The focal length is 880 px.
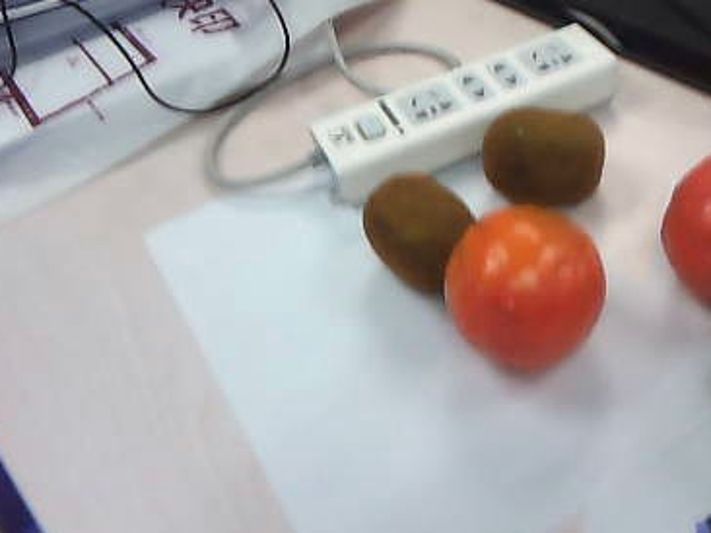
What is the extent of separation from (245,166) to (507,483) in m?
0.29

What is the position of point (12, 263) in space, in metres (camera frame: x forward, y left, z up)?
(0.572, 0.211, 0.003)

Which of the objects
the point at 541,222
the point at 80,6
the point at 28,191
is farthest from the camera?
the point at 80,6

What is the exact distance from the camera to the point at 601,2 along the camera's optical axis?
2.061 feet

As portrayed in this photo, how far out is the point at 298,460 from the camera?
1.425 feet

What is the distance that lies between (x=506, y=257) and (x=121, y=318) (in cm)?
23.8

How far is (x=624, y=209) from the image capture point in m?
0.50

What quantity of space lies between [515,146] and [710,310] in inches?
5.30

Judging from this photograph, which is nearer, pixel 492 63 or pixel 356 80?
pixel 492 63

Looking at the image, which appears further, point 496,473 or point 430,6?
point 430,6

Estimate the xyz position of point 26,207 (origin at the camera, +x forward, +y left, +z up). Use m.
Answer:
(0.608, 0.217, 0.040)

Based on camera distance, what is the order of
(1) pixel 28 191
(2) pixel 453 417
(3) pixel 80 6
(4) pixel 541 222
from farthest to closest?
(3) pixel 80 6, (1) pixel 28 191, (2) pixel 453 417, (4) pixel 541 222

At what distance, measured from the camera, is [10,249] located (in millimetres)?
581

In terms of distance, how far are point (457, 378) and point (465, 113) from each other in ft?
0.57

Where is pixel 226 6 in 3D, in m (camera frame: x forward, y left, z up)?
(0.684, 0.101, 0.202)

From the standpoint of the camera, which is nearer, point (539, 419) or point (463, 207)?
point (539, 419)

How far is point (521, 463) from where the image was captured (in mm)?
408

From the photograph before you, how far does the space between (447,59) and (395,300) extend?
22.7 centimetres

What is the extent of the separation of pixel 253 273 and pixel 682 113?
0.29 meters

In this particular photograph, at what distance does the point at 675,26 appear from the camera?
590 mm

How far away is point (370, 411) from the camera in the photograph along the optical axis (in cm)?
44.5

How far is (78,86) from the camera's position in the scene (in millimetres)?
643

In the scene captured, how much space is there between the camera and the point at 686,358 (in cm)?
42.7
